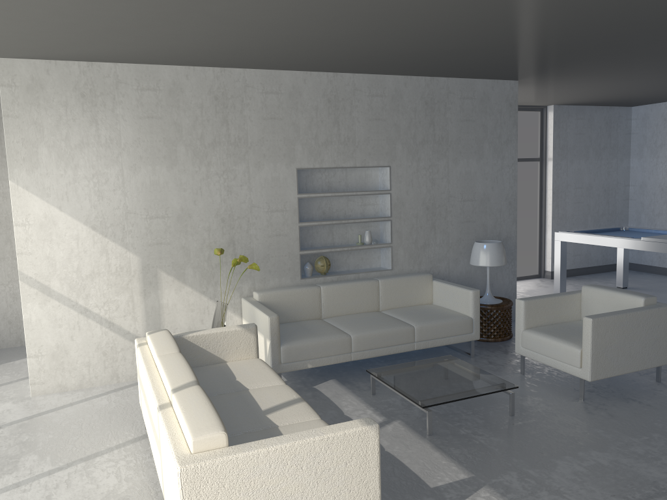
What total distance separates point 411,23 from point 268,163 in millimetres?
1871

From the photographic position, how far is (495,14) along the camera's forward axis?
339cm

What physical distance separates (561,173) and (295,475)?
7.32m

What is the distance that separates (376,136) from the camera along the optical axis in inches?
209

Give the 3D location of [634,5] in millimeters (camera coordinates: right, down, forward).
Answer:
(1713, -1393, 3291)

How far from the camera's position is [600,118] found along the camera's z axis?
8534 mm

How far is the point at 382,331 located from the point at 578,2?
263cm

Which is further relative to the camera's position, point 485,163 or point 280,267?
point 485,163

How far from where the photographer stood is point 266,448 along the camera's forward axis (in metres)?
2.15

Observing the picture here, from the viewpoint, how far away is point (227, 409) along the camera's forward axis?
3059mm

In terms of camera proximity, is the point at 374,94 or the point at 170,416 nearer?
the point at 170,416

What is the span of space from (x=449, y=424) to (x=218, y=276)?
2.27 metres

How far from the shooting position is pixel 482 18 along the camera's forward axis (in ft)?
11.4

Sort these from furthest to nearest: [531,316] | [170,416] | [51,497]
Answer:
[531,316] → [51,497] → [170,416]

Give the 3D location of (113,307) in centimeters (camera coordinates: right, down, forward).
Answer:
(-174, 46, 456)

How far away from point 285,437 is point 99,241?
2876 mm

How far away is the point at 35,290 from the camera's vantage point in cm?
433

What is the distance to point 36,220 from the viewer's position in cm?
428

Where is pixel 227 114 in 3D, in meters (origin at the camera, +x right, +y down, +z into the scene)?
(-0.87, -1.11, 4.76)

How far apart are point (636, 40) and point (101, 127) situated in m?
4.02

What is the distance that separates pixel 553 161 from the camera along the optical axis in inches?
325

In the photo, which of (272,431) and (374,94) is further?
(374,94)

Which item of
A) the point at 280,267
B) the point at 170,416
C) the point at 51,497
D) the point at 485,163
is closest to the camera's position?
the point at 170,416
